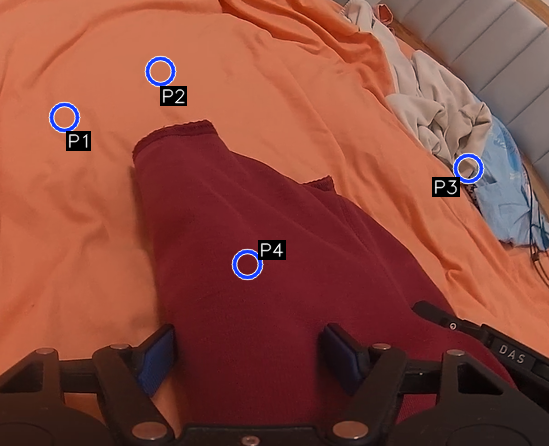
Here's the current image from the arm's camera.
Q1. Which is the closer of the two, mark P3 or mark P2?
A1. mark P2

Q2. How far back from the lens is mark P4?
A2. 6.2 inches

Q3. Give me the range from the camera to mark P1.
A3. 9.1 inches

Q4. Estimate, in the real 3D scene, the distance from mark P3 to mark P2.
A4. 24.9 inches

